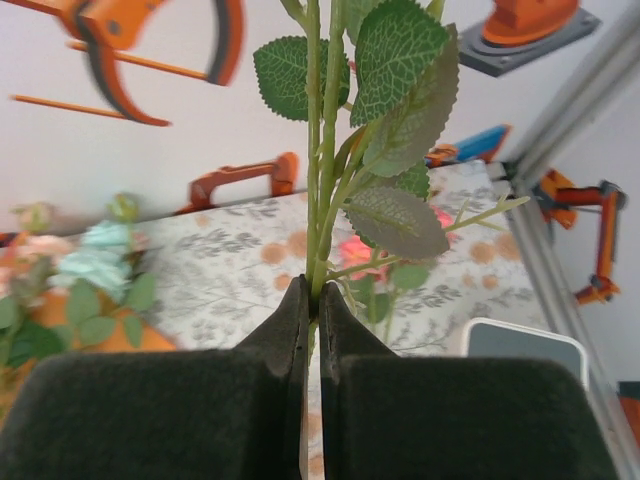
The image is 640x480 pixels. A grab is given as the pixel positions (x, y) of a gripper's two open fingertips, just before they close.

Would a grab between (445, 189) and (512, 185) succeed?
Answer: No

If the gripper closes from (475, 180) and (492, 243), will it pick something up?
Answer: No

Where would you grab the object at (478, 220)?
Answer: [[477, 208], [484, 229]]

